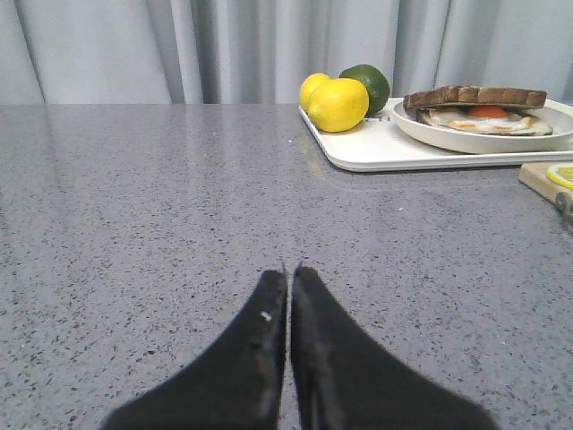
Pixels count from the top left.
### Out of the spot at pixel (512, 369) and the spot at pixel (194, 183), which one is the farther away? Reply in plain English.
Between the spot at pixel (512, 369) and the spot at pixel (194, 183), the more distant from the lens is the spot at pixel (194, 183).

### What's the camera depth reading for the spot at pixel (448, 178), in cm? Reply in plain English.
The distance between the camera and the spot at pixel (448, 178) comes out to 40.6cm.

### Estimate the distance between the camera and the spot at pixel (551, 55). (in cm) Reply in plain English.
The distance between the lens and the spot at pixel (551, 55) is 72.4cm.

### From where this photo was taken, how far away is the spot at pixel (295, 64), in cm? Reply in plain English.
Relative to the camera, the spot at pixel (295, 64) sits at a depth of 68.5cm.

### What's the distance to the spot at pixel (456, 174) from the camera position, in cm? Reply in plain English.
The spot at pixel (456, 174) is at a depth of 41.7cm.

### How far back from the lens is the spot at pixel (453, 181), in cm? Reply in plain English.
The image puts the spot at pixel (453, 181) at a depth of 39.9cm.

